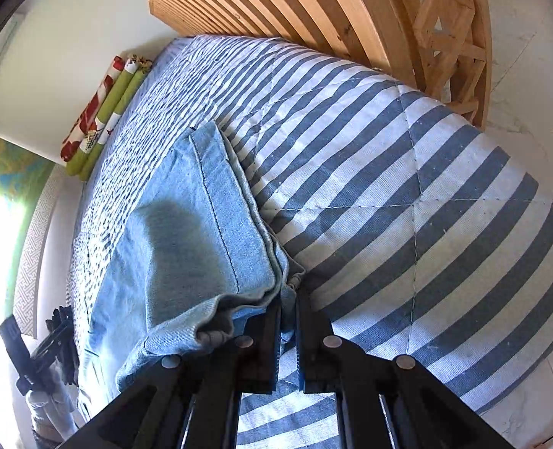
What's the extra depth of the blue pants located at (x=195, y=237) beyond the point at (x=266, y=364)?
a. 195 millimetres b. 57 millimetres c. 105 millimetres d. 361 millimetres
c.
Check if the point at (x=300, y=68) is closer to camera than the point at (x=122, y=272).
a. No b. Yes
b.
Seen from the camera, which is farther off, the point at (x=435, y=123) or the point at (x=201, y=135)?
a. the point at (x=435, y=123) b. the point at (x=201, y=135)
b.
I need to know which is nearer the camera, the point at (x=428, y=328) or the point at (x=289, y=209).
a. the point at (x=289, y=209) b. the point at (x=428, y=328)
b.
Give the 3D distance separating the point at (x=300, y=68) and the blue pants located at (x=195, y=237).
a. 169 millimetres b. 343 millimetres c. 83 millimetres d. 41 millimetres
a.
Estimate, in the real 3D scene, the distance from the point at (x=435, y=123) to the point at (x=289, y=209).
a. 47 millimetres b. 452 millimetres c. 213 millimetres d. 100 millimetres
d.
